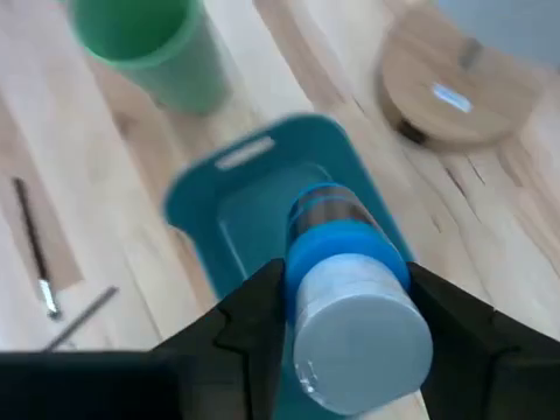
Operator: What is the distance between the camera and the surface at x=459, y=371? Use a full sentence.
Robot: Relative to the camera, the surface at x=459, y=371 sits at a depth of 2.7 inches.
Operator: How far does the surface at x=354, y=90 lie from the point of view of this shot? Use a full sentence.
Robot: In this image, the depth of the surface at x=354, y=90 is roughly 13.9 inches.
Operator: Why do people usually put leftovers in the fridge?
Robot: The cold slows down spoiling, so the food stays safe to eat for longer.
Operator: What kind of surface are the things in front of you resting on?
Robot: A light wood-grain surface.
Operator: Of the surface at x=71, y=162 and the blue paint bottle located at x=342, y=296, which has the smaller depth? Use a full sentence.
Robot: Between the surface at x=71, y=162 and the blue paint bottle located at x=342, y=296, the one more in the foreground is the blue paint bottle located at x=342, y=296.
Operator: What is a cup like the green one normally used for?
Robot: It is normally used for holding drinks.
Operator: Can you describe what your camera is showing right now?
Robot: My black gripper is holding a blue and white bottle-like object over a teal tray, with a green cup, a round wooden piece and some thin tools nearby.
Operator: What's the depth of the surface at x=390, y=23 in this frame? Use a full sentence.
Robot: The range from the camera to the surface at x=390, y=23 is 14.0 inches.
